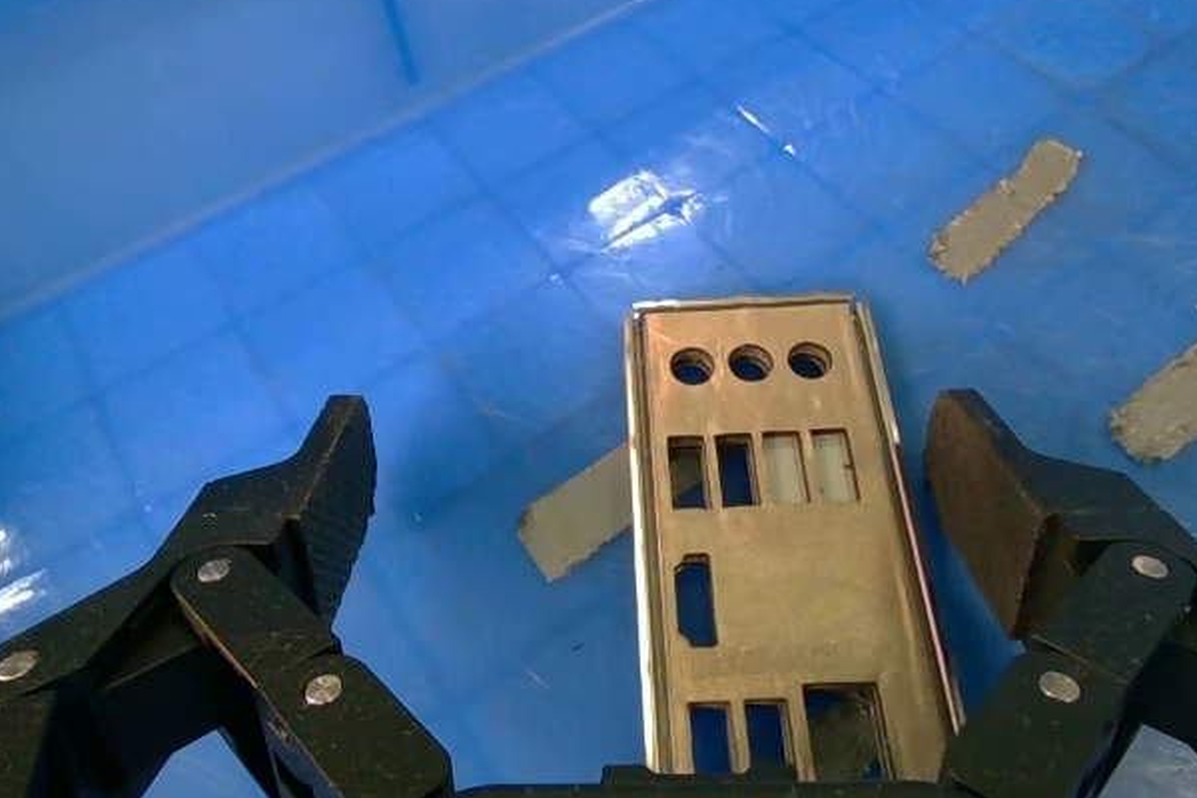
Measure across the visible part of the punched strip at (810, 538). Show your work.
Real span ≈ 5.0 cm
Edge pixels: (635, 548), (914, 533)
Span in the image = √((914 − 635)² + (548 − 533)²) = 279 px
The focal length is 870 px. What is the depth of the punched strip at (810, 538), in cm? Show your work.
Distance from the camera = focal length × real span / span in the image = 870 × 5.0 / 279 = 15.6 cm
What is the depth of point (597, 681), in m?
0.149
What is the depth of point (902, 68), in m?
0.226
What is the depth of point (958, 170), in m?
0.205
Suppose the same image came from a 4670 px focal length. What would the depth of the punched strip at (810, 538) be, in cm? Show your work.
Distance from the camera = focal length × real span / span in the image = 4670 × 5.0 / 279 = 83.7 cm
